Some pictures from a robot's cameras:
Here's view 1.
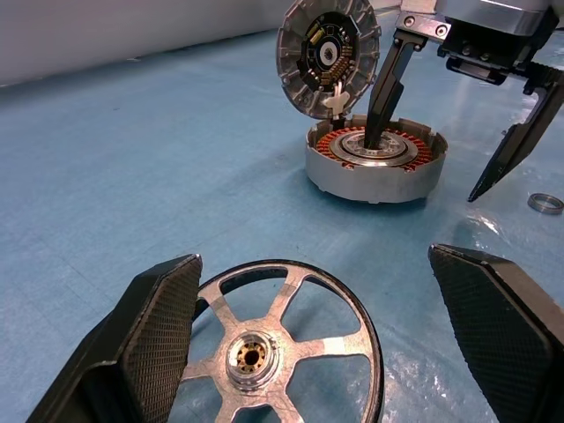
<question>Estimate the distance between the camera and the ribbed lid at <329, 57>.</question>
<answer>25.4 cm</answer>
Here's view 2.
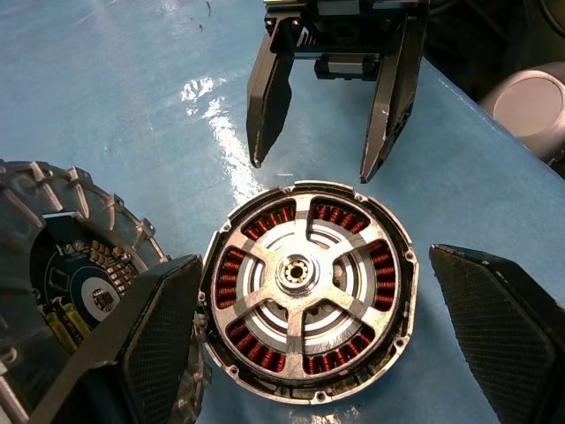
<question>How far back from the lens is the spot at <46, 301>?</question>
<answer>8.3 cm</answer>
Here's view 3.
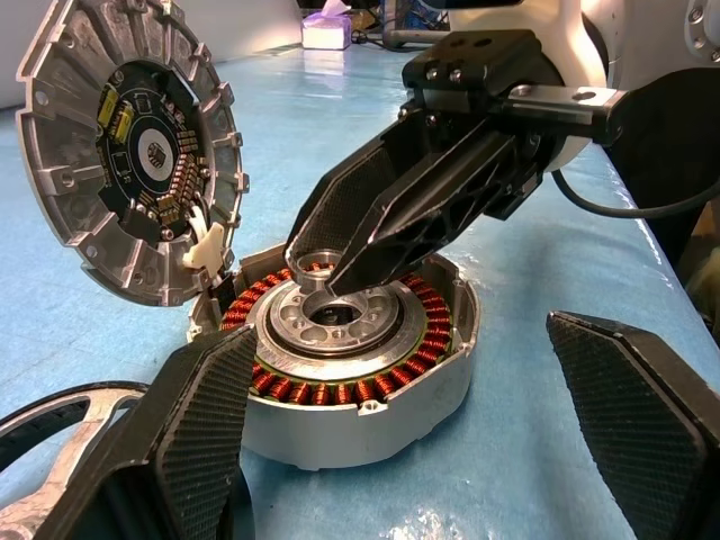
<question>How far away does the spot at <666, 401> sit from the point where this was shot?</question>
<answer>6.6 cm</answer>
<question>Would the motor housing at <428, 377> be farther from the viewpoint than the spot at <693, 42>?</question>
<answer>No</answer>
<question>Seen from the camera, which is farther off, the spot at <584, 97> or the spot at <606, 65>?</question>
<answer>The spot at <606, 65></answer>
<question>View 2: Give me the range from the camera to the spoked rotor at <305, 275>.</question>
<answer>14.4 cm</answer>
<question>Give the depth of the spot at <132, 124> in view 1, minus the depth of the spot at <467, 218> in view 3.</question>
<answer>21.6 cm</answer>
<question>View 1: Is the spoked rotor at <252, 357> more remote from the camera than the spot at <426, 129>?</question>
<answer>No</answer>
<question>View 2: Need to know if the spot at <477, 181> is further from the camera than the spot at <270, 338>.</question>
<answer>Yes</answer>
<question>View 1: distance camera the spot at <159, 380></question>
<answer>7.4 cm</answer>
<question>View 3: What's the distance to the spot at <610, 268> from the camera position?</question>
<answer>23.9 cm</answer>
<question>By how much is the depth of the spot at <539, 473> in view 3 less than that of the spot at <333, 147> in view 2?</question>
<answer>8.0 cm</answer>
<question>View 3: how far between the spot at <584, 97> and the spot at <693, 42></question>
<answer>10.3 cm</answer>
